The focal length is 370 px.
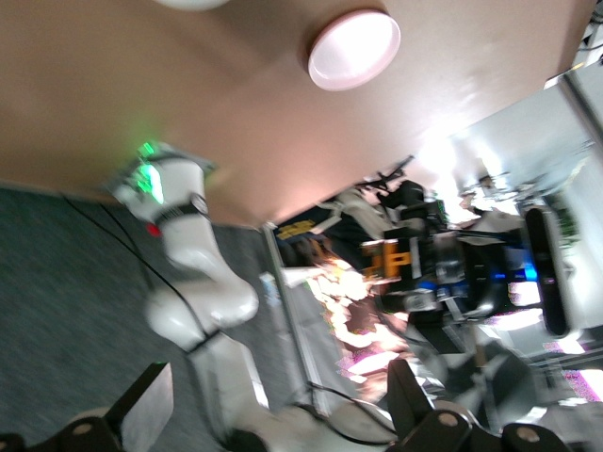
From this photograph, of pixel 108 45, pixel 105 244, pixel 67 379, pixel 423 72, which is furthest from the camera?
pixel 105 244

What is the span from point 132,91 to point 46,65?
0.128m

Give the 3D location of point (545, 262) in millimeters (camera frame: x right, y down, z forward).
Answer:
(188, 25, 284)

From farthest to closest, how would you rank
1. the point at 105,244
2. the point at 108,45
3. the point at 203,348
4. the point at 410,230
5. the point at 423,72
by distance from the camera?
the point at 105,244 > the point at 423,72 > the point at 203,348 > the point at 108,45 > the point at 410,230

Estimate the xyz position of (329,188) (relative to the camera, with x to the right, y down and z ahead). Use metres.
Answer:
(0.095, -0.159, 1.410)

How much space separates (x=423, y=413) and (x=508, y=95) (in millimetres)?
1286

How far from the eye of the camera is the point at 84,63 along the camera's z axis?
0.554 meters

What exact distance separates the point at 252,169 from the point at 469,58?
630 millimetres

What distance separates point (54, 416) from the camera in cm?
69.3

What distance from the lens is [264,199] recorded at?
4.241ft

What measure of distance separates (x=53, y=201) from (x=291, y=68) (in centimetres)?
63.9

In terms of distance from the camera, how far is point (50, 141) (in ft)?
2.244

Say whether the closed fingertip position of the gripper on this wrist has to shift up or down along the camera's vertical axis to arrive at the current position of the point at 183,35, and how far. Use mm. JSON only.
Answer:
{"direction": "up", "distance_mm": 367}

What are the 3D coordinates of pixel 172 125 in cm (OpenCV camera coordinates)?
(-27.5, -21.8, 76.0)

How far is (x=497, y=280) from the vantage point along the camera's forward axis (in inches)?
11.49

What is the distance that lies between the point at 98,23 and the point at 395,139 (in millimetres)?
896

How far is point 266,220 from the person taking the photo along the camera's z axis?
1528mm

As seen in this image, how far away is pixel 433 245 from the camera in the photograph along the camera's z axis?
0.304m

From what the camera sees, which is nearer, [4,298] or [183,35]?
[183,35]

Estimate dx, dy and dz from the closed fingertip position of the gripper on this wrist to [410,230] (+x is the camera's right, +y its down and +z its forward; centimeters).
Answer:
(10.2, -6.2, 15.3)

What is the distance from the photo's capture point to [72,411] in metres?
0.722

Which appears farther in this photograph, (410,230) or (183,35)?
(183,35)

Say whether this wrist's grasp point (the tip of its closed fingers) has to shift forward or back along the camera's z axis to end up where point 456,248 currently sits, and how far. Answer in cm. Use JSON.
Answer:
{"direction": "forward", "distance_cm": 13.4}

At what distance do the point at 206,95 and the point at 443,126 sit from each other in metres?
0.830

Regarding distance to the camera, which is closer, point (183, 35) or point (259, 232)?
point (183, 35)

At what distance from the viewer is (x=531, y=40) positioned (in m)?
0.895

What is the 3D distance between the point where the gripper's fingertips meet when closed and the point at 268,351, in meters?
1.331
